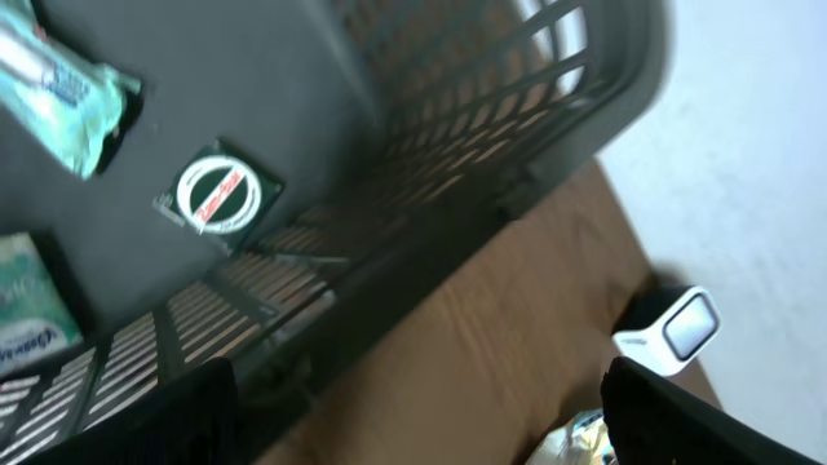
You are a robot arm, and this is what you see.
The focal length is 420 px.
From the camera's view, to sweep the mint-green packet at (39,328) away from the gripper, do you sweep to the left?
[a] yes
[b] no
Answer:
[a]
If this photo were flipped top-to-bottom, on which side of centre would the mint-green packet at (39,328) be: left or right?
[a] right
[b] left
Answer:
[b]
